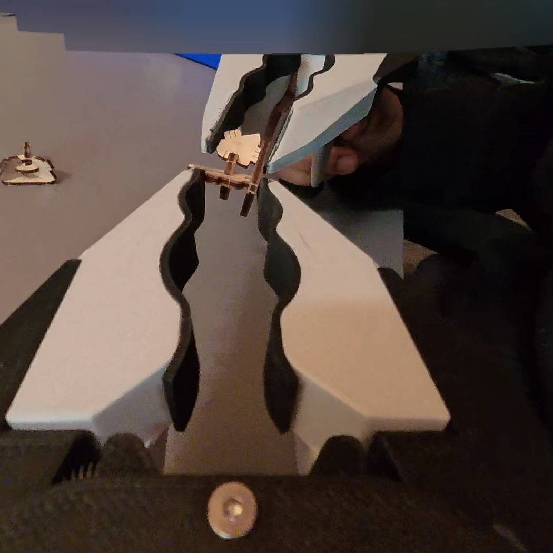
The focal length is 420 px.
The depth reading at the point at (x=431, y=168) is 31 cm.
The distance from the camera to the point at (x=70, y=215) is 24 cm.
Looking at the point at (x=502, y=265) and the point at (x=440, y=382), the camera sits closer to the point at (x=440, y=382).
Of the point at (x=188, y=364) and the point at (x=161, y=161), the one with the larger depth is the point at (x=161, y=161).
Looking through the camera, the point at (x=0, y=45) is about 36 cm away.
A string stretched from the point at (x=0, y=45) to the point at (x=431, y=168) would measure 41 cm.
